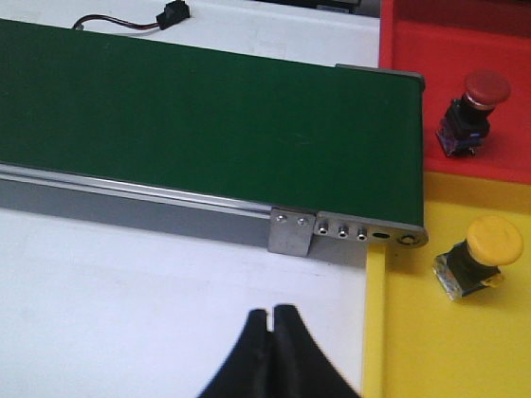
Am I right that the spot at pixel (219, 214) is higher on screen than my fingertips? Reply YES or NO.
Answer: YES.
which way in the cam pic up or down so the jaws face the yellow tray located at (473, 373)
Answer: Down.
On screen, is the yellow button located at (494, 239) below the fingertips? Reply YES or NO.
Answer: NO.
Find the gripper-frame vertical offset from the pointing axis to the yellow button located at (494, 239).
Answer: 5.8 centimeters down.
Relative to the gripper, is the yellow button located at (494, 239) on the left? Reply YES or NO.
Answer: NO.
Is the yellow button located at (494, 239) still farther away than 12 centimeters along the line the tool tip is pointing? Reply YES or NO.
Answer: YES.
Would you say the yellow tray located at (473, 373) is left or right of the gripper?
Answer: Right.
